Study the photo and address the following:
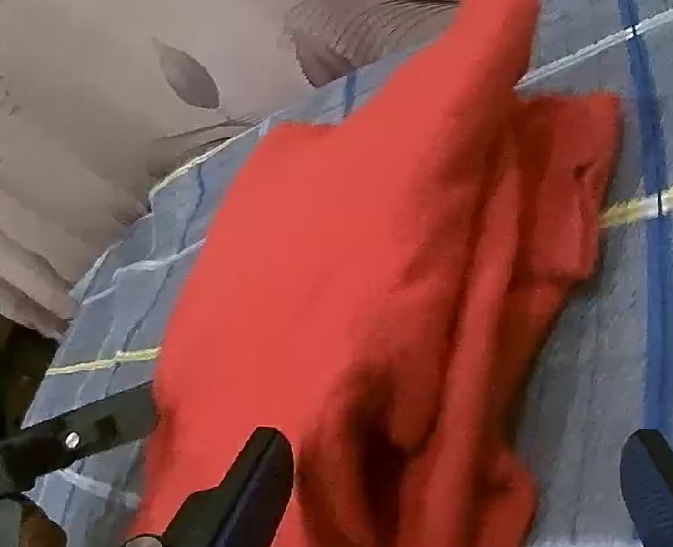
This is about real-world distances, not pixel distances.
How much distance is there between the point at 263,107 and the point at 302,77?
0.065m

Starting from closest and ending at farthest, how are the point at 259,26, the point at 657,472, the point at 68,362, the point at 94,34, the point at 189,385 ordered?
1. the point at 657,472
2. the point at 189,385
3. the point at 259,26
4. the point at 94,34
5. the point at 68,362

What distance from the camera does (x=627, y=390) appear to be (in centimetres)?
12.4

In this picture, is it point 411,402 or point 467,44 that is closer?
point 411,402

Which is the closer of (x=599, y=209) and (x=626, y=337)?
(x=626, y=337)

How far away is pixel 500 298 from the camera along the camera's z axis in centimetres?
14.2

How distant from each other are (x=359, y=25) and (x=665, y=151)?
0.270 meters

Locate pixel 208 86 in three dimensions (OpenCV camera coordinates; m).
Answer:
(-0.125, -0.172, 0.495)

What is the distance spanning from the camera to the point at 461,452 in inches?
4.93

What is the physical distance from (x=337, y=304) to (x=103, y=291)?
59.3 cm

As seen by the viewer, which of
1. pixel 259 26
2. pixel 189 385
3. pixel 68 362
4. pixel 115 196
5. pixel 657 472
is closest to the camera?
pixel 657 472

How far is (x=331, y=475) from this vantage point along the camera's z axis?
0.122 metres

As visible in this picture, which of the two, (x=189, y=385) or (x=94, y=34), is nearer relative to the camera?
(x=189, y=385)

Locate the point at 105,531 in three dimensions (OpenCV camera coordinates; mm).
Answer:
(-149, 152, 296)

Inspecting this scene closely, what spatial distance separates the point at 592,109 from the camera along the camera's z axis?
17.4cm

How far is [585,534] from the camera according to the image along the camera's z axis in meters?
0.110

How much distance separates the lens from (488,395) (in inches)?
5.22

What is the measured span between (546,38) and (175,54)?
0.346 meters

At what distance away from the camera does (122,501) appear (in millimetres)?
300

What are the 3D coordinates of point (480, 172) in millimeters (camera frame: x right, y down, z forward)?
(40, -29, 153)

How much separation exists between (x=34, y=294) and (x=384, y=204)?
0.947 m

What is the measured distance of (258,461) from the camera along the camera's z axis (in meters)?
0.102

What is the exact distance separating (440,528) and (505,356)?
4.9cm
